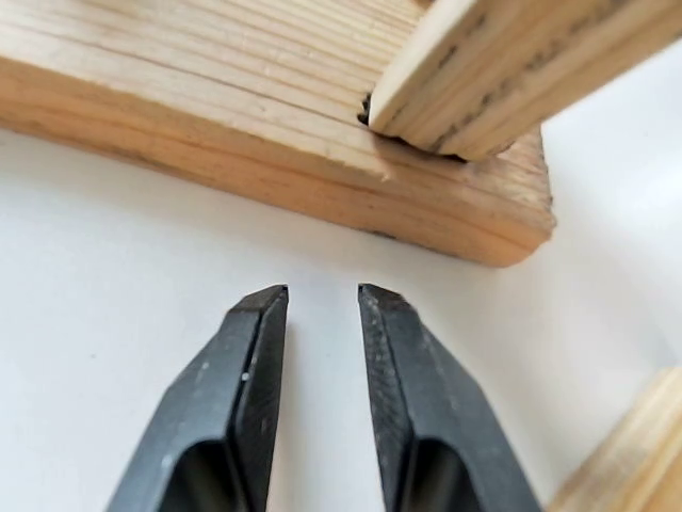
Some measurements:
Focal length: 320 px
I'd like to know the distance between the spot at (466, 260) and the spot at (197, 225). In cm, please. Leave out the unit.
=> 10
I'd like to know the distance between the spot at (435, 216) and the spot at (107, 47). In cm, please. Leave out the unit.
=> 10
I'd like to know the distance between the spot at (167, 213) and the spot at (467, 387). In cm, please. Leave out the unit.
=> 9
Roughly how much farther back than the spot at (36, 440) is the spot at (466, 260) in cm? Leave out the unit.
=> 5
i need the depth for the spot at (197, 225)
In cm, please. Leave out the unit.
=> 10
